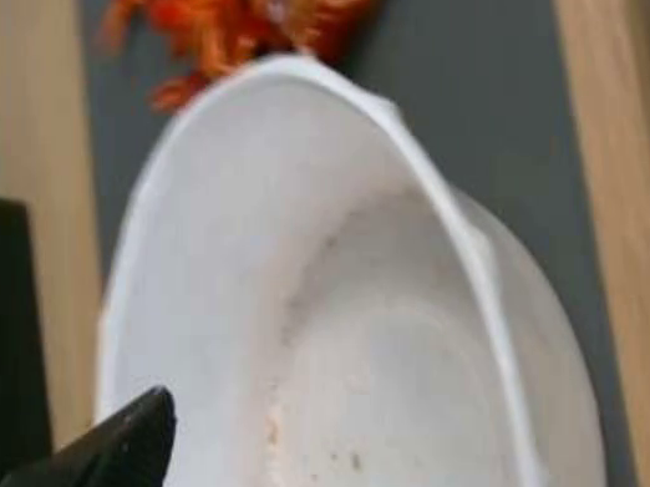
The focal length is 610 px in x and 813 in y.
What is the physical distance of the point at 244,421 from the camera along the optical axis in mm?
327

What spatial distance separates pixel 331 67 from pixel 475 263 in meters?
0.165

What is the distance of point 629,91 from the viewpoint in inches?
8.29

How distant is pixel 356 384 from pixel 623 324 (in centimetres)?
12.6

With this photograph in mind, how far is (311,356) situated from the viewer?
12.23 inches

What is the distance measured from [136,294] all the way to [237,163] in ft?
0.225

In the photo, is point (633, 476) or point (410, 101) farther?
point (410, 101)

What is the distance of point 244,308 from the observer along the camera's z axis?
31.5 cm

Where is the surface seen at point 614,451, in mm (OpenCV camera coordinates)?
(104, 56, 207)

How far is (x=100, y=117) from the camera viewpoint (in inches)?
18.53

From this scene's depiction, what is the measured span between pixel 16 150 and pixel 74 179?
0.117 meters

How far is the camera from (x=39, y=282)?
1.784 feet

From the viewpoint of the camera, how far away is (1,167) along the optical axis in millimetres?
604

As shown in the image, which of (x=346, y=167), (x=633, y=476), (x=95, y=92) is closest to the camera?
(x=633, y=476)

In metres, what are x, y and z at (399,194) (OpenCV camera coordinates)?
(0.033, -0.015, 0.271)

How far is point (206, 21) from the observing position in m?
0.335

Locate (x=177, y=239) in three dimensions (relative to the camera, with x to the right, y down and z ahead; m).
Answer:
(-0.067, 0.000, 0.287)

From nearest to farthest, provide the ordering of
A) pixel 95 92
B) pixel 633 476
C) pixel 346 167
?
pixel 633 476
pixel 346 167
pixel 95 92

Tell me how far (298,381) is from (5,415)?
1.184 ft

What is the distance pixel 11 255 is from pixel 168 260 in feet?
1.160

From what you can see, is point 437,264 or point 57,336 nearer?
point 437,264

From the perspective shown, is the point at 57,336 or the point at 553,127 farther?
the point at 57,336

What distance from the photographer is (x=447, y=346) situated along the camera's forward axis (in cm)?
25.7
